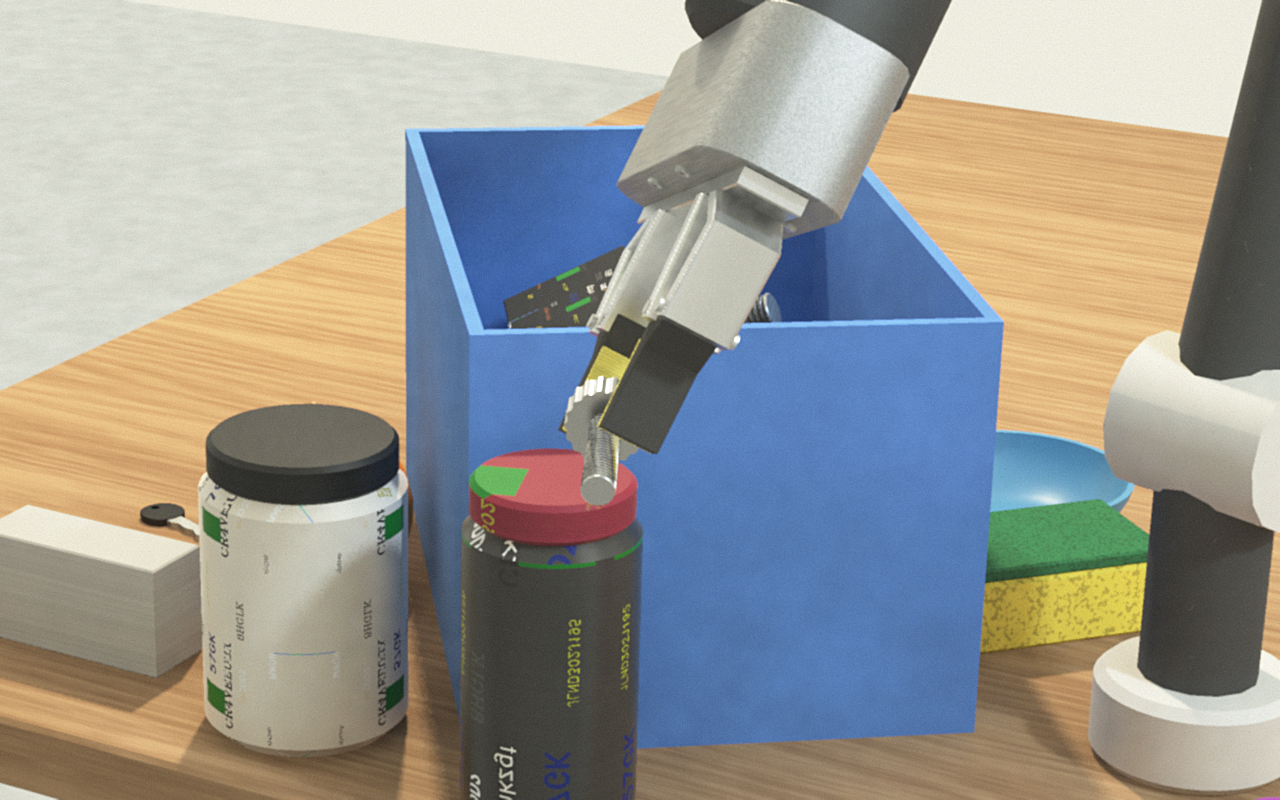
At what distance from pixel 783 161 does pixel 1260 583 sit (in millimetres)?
385

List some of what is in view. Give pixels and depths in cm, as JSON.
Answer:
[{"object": "sponge", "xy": [1062, 575], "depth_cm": 118.6}, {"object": "block", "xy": [99, 591], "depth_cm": 114.3}]

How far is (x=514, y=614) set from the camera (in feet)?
3.223

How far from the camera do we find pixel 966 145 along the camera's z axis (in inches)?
78.09

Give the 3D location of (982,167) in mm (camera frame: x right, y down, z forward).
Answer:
(233, -158, 1929)

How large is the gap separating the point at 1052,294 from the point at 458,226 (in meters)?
0.471

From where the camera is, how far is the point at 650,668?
1086 mm

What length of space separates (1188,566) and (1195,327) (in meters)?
0.090

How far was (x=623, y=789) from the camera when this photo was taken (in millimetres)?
1020

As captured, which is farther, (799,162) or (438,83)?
(438,83)

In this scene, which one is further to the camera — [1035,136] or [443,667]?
[1035,136]

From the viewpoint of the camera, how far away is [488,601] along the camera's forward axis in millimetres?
987

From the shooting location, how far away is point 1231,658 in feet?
3.506

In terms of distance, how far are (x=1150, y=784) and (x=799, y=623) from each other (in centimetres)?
14.6

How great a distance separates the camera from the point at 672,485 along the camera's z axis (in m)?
1.061

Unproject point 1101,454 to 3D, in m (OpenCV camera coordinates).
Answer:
(0.216, 0.025, 1.327)

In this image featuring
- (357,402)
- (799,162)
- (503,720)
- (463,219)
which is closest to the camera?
(799,162)

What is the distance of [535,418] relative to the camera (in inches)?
41.10
